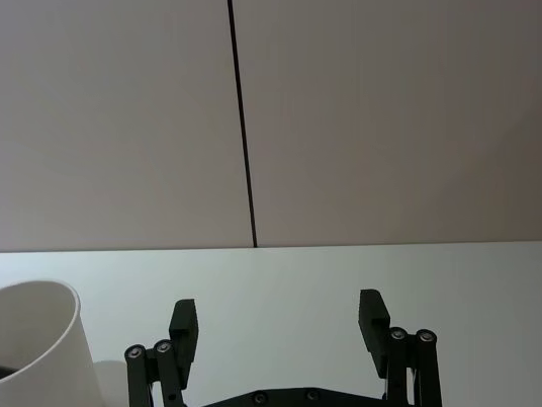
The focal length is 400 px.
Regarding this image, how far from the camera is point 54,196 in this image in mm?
469

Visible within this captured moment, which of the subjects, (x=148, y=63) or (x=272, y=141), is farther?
(x=272, y=141)

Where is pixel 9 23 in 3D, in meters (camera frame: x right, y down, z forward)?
(-0.248, -0.170, 0.367)

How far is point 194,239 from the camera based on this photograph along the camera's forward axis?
492 millimetres

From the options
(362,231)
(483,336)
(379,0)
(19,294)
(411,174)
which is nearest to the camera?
(19,294)

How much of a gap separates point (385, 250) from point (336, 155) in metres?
0.137

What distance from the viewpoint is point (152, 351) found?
148mm

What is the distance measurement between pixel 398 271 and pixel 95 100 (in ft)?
1.219

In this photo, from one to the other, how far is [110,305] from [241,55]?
0.293 metres

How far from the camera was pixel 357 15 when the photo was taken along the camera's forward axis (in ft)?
1.141

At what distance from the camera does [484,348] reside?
0.358 meters

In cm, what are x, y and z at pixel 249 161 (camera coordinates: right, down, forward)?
(-2.4, -4.6, 43.1)

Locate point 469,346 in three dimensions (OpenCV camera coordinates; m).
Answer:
(0.179, 0.129, 0.361)

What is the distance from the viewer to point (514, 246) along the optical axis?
0.466 meters

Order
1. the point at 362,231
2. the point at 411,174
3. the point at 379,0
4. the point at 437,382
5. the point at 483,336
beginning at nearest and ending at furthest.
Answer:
1. the point at 437,382
2. the point at 379,0
3. the point at 483,336
4. the point at 411,174
5. the point at 362,231

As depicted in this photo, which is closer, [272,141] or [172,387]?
[172,387]

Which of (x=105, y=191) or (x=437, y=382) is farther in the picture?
(x=105, y=191)

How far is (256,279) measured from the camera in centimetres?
44.6

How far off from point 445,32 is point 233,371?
0.355m

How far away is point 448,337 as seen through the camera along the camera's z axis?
37.0 centimetres

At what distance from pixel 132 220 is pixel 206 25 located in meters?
0.245

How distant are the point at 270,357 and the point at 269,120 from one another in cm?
22.7

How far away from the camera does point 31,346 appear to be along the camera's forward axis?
297 millimetres
